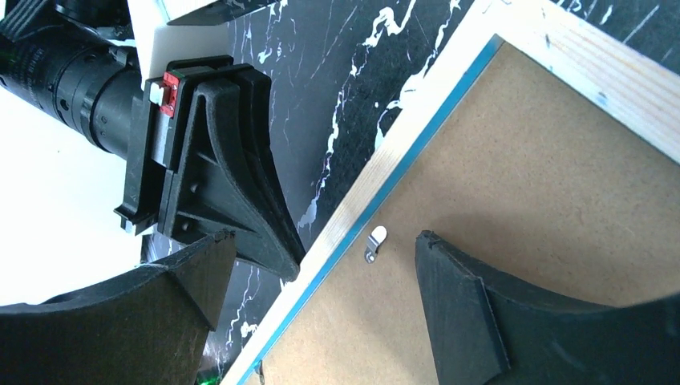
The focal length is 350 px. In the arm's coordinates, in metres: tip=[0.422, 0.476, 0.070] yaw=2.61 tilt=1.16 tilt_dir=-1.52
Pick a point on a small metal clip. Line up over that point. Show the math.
Small metal clip: at (378, 234)
Where the gripper would land: (384, 231)
Error right in the picture ≈ -0.003 m
Error up in the picture ≈ -0.002 m
Picture right, in the arm's axes = (cos(yaw), sin(yaw)) = (cos(2.61), sin(2.61)) = (-0.862, 0.507)
Picture up, in the arm's axes = (-sin(yaw), cos(yaw)) = (-0.507, -0.862)
Move = error right · picture right + error up · picture up = -0.003 · (-0.862, 0.507) + (-0.002) · (-0.507, -0.862) = (0.004, 0.000) m
Goal = tip + move = (0.422, 0.476) + (0.004, 0.000) = (0.426, 0.476) m
Distance to move = √(0.004² + 0.000²) = 0.004 m
Already lined up (within 0.02 m)? 0.004 < 0.02, so yes
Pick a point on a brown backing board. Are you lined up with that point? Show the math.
Brown backing board: at (539, 186)
Where the gripper would land: (384, 231)
Error right in the picture ≈ 0.072 m
Error up in the picture ≈ 0.020 m
Picture right, in the arm's axes = (cos(yaw), sin(yaw)) = (cos(2.61), sin(2.61)) = (-0.862, 0.507)
Picture up, in the arm's axes = (-sin(yaw), cos(yaw)) = (-0.507, -0.862)
Move = error right · picture right + error up · picture up = 0.072 · (-0.862, 0.507) + 0.020 · (-0.507, -0.862) = (-0.072, 0.019) m
Goal = tip + move = (0.422, 0.476) + (-0.072, 0.019) = (0.350, 0.495) m
Distance to move = √((-0.072)² + 0.019²) = 0.074 m
Lined up (within 0.02 m)? 0.074 ≥ 0.02, so no
